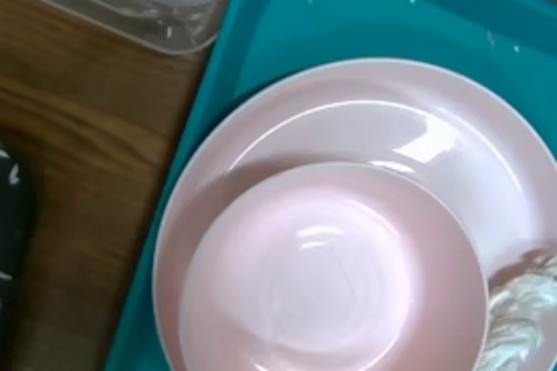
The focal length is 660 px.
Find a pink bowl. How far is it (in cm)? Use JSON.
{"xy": [336, 281], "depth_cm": 29.1}
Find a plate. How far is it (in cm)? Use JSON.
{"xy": [398, 115], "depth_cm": 27.4}
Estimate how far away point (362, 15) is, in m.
0.28
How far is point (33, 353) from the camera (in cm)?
29.3
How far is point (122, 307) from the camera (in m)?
0.29
